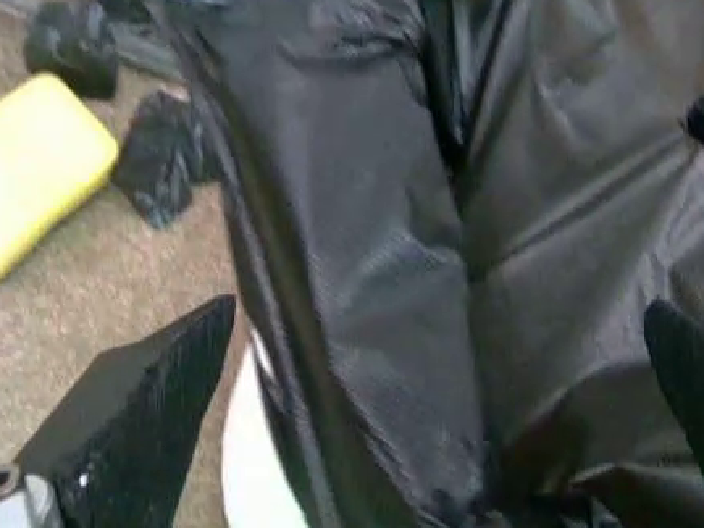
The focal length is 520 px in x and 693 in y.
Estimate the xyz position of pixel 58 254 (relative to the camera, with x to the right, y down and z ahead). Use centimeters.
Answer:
(-20.6, -0.4, 38.8)

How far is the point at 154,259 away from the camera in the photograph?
416mm

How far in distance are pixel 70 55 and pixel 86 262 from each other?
0.385 ft

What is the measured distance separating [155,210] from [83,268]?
6.2cm

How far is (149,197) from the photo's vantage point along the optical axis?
424 mm

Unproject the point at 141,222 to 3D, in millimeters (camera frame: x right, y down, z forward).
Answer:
(-162, -23, 422)

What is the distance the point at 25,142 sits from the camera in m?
0.378

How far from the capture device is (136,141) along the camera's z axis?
0.427 meters

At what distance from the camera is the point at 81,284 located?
15.26 inches

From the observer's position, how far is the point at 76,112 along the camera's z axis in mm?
399

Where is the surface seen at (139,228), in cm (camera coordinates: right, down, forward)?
(-16.2, -2.0, 42.0)

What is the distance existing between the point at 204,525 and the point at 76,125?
23.2 centimetres

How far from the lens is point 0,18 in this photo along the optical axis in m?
0.431

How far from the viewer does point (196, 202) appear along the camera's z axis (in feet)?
1.466

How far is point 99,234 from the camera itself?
0.405 meters

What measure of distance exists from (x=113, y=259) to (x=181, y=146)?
0.294 feet
